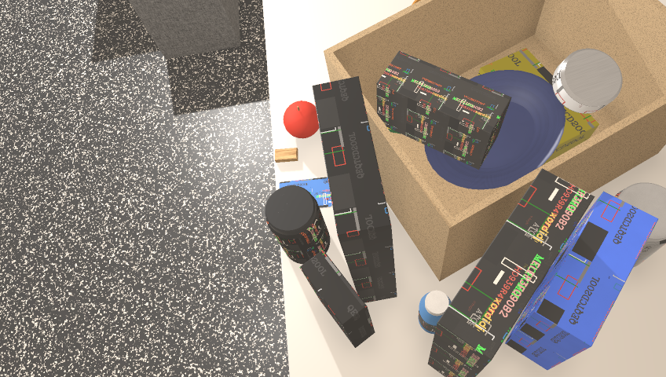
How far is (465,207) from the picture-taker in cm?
83.9

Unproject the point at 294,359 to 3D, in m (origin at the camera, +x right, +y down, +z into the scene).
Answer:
(-0.056, 0.246, 0.777)

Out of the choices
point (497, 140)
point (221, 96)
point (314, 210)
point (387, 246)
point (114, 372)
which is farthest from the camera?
point (221, 96)

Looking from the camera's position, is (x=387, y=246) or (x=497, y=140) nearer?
(x=387, y=246)

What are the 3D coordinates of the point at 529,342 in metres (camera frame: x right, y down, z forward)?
(0.246, 0.193, 0.674)

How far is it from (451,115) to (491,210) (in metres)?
0.13

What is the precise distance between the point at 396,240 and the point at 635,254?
1.114 ft

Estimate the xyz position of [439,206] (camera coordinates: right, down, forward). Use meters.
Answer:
(0.121, 0.020, 0.613)

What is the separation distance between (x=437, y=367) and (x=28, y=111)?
1.93m

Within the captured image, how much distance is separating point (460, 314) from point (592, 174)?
364mm

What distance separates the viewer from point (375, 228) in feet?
1.76

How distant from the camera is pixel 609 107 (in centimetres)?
87.5

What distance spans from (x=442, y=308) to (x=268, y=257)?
1046 millimetres

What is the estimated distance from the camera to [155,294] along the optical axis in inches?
65.54

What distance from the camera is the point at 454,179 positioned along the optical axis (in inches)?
31.15

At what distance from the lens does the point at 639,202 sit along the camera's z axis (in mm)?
683

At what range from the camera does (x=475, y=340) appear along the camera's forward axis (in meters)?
0.48

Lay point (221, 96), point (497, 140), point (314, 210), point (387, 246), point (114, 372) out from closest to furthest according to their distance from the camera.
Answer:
point (387, 246)
point (314, 210)
point (497, 140)
point (114, 372)
point (221, 96)

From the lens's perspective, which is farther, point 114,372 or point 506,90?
point 114,372

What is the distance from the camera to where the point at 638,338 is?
2.398ft

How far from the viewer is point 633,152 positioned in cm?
75.2

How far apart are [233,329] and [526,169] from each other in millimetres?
1103
